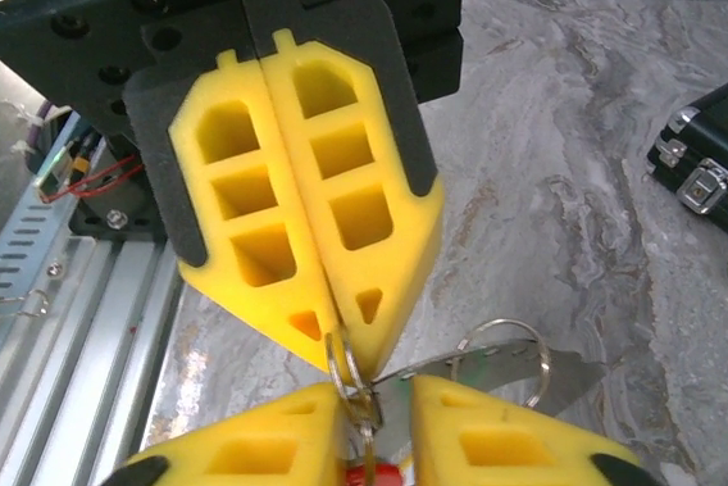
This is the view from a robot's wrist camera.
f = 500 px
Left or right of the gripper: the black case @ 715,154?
right
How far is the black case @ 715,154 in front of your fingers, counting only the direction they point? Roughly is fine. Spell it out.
two hundred sixty-four millimetres
